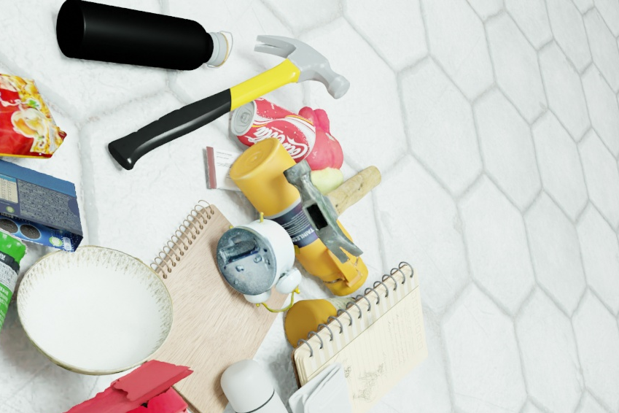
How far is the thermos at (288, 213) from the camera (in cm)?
86.7
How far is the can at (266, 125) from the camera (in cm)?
89.0
